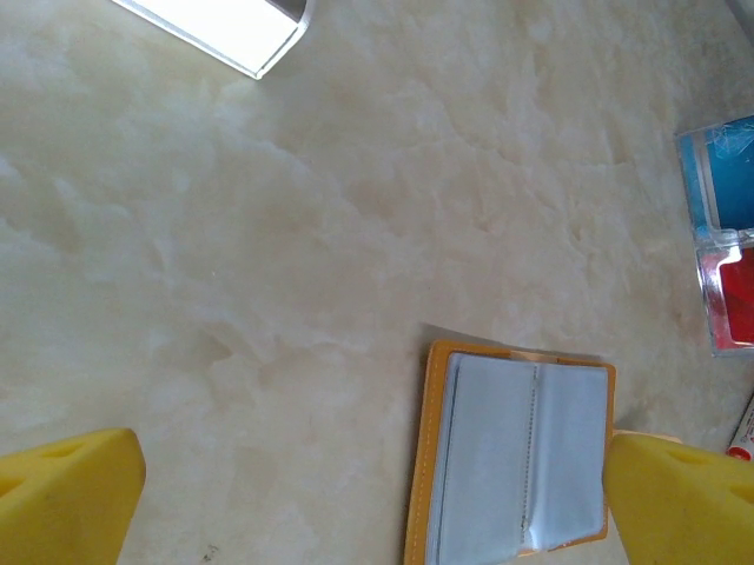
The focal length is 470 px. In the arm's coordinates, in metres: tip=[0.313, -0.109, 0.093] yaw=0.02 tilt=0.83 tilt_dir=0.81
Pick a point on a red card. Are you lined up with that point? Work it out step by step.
Red card: pixel (733, 296)
Spot straight below the gripper: (229, 404)
Gap right in the picture ≈ 0.417 m
Gap up in the picture ≈ 0.056 m
Picture right, in the arm's axes = (cos(yaw), sin(yaw)) = (cos(0.02), sin(0.02)) = (1.000, 0.020)
Picture up, in the arm's axes = (-sin(yaw), cos(yaw)) = (-0.020, 1.000)
Move = gap right · picture right + gap up · picture up = 0.417 · (1.000, 0.020) + 0.056 · (-0.020, 1.000) = (0.416, 0.064) m
Goal = tip + move = (0.313, -0.109) + (0.416, 0.064) = (0.729, -0.045) m
Length of the move = √(0.416² + 0.064²) = 0.421 m
Lined up (within 0.02 m)? 0.421 ≥ 0.02, so no
